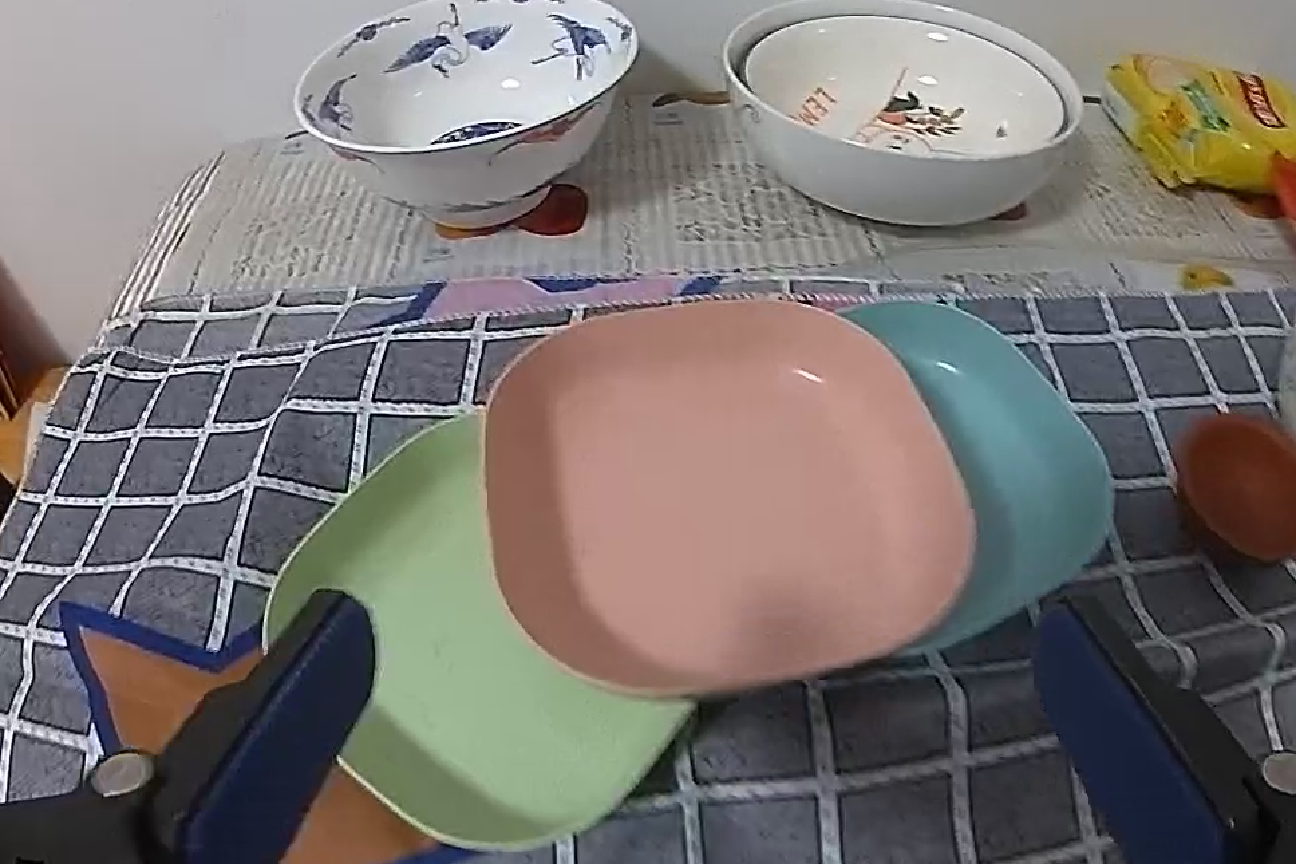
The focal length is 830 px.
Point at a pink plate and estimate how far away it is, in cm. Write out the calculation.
Location: (720, 492)
Edge pixels: (488, 530), (950, 459)
Apparent size = sqrt((950 - 488)**2 + (530 - 459)**2) = 467 px
Real size ~ 14.4 cm
Distance from the camera = focal length * real size / apparent size = 830 * 14.4 / 467 = 25.6 cm
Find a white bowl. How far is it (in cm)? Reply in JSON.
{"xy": [467, 99], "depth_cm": 46.7}
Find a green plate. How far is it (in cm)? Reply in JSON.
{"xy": [498, 752], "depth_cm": 23.9}
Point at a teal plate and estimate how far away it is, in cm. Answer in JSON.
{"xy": [1026, 456], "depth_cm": 30.8}
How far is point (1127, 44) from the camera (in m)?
0.522
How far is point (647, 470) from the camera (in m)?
0.279
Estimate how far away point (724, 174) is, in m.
0.460
